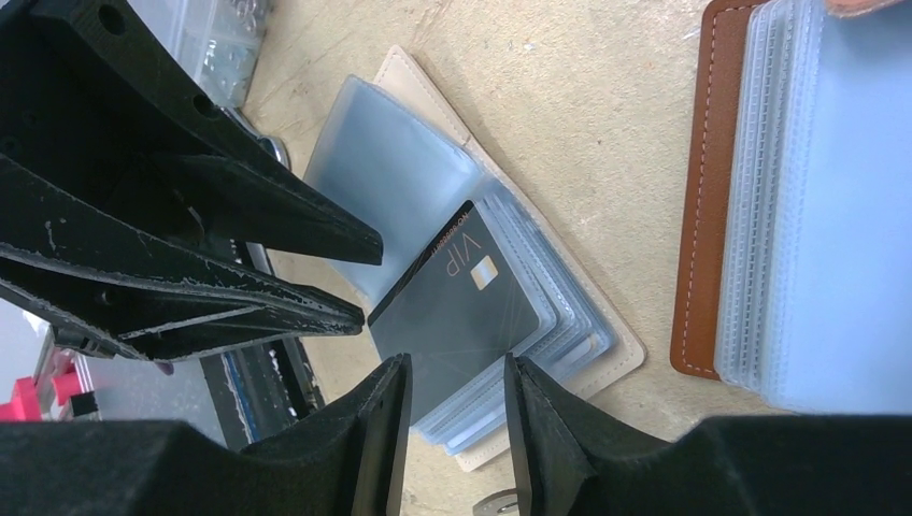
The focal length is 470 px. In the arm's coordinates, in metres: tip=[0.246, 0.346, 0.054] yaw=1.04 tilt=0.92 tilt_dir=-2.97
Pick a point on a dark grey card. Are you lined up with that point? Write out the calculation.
Dark grey card: at (454, 314)
Spot straight below the gripper: (499, 361)
Offset right in the image ≈ -0.021 m
Offset up in the image ≈ 0.014 m
Image right, in the arm's axes = (cos(yaw), sin(yaw)) = (cos(1.04), sin(1.04)) = (0.506, 0.862)
Image up, in the arm's axes = (-sin(yaw), cos(yaw)) = (-0.862, 0.506)
Move = offset right · image right + offset up · image up = -0.021 · (0.506, 0.862) + 0.014 · (-0.862, 0.506) = (-0.023, -0.011) m
Target = tip + move = (0.246, 0.346) + (-0.023, -0.011) = (0.223, 0.335) m
Length of the move = √((-0.023)² + (-0.011)²) = 0.025 m
Lined up (within 0.02 m)? 0.025 ≥ 0.02, so no
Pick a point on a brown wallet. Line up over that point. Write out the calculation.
Brown wallet: at (729, 40)
Spot straight below the gripper: (499, 361)
Offset right in the image ≈ 0.067 m
Offset up in the image ≈ 0.095 m
Image right, in the arm's axes = (cos(yaw), sin(yaw)) = (cos(1.04), sin(1.04)) = (0.506, 0.862)
Image up, in the arm's axes = (-sin(yaw), cos(yaw)) = (-0.862, 0.506)
Move = offset right · image right + offset up · image up = 0.067 · (0.506, 0.862) + 0.095 · (-0.862, 0.506) = (-0.048, 0.106) m
Target = tip + move = (0.246, 0.346) + (-0.048, 0.106) = (0.198, 0.452) m
Length of the move = √((-0.048)² + 0.106²) = 0.116 m
Lined up before moving (within 0.02 m)? 0.116 ≥ 0.02, so no
